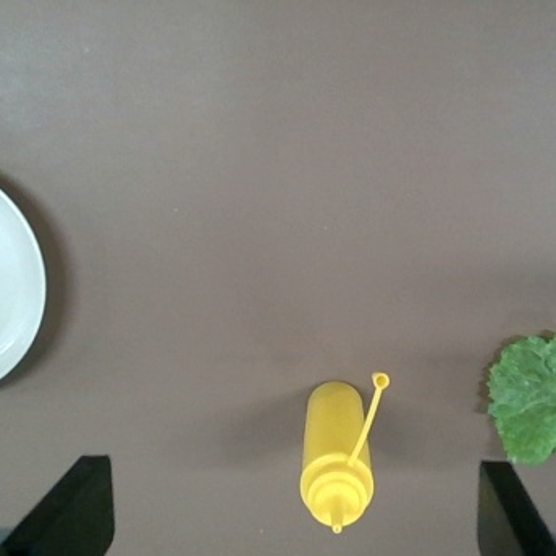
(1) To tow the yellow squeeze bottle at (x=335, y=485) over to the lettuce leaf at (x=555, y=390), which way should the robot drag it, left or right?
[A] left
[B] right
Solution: B
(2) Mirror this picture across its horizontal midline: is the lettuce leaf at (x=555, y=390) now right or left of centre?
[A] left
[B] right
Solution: B
